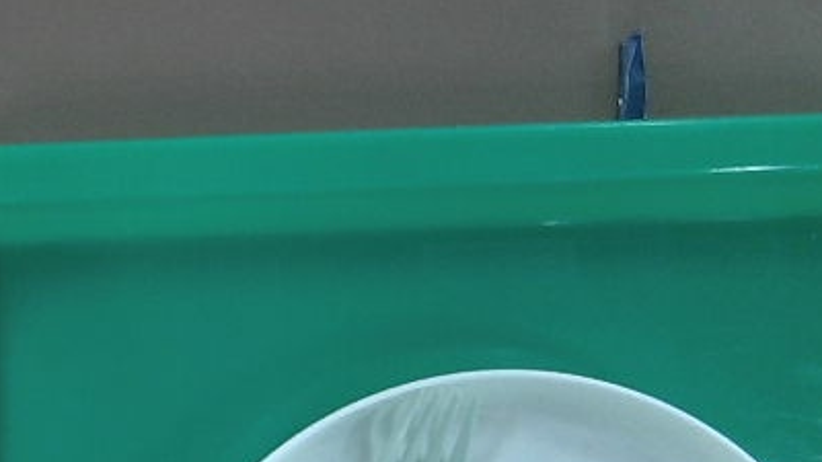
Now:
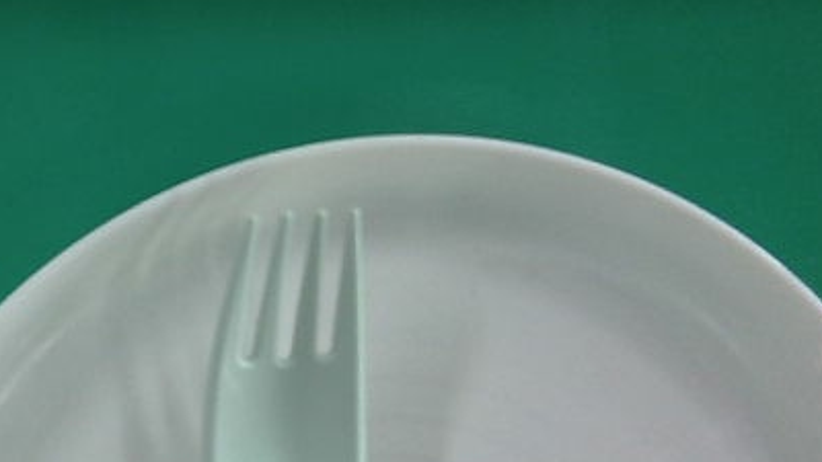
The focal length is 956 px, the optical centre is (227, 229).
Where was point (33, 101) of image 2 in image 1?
[261, 324]
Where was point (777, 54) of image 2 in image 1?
[757, 301]
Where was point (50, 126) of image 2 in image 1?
[271, 340]
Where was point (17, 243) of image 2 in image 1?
[248, 416]
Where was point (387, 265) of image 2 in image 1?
[491, 440]
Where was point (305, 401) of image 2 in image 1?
out of view
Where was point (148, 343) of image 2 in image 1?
out of view
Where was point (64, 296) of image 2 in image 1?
out of view
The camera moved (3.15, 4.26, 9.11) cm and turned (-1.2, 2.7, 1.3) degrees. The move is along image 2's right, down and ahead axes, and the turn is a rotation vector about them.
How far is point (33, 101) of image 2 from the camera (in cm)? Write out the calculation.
Match in image 1: (261, 324)
Lens distortion: small
Corrected for the turn = (261, 324) rotated by (1.2, -2.7, -1.3) degrees = (218, 303)
Parallax in y = 303 − 101 = 202 px
Pixels from centre = 303 − 229 = 74 px
Depth = (focal length × move down − pixels from centre × move ahead) ÷ parallax = (956 × 4.26 − 74 × 9.11) ÷ 202 = (4072.56 − 674.14) ÷ 202 = 3398.42 ÷ 202 = 16.8 cm
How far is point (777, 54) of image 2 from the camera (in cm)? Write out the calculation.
Match in image 1: (757, 301)
Lens distortion: small
Corrected for the turn = (757, 301) rotated by (1.2, -2.7, -1.3) degrees = (700, 268)
Parallax in y = 268 − 54 = 214 px
Pixels from centre = 268 − 229 = 39 px
Depth = (focal length × move down − pixels from centre × move ahead) ÷ parallax = (956 × 4.26 − 39 × 9.11) ÷ 214 = (4072.56 − 355.29) ÷ 214 = 3717.27 ÷ 214 = 17.4 cm
